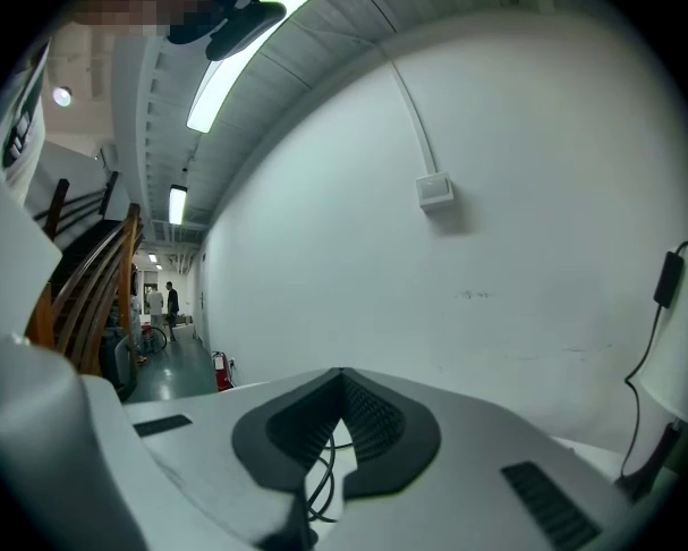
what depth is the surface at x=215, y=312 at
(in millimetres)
Approximately 1668 mm
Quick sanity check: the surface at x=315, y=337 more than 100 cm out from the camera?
No
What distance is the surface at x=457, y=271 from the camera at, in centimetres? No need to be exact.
Approximately 36 cm
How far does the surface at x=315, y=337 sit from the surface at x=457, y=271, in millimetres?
Approximately 528 mm
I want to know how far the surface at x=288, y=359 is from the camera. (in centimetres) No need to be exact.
Approximately 75 cm
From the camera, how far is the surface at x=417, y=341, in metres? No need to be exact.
Approximately 0.41 m
